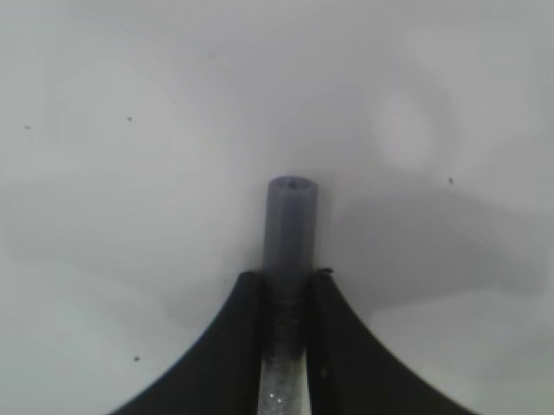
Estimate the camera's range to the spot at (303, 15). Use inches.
3.7
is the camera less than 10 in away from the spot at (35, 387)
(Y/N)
Y
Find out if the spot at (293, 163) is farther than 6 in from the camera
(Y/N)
N
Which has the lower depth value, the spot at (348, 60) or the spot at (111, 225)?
spot at (348, 60)
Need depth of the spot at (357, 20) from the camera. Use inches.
3.7
